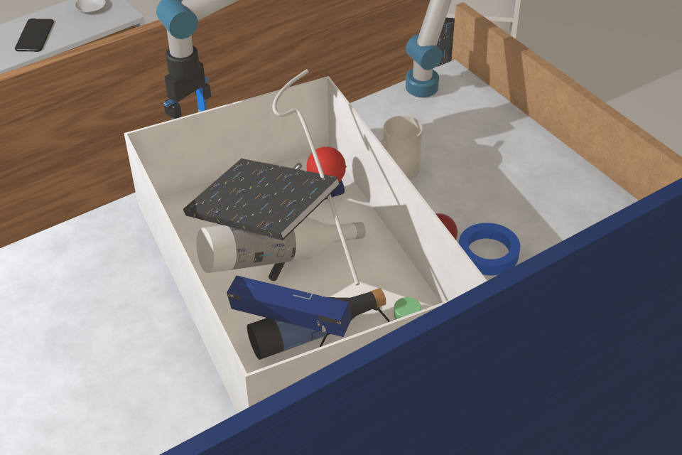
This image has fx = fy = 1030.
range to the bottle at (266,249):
6ft
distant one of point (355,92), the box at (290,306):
Point (355,92)
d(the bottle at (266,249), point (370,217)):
1ft
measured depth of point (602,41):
13ft
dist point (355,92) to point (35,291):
3ft
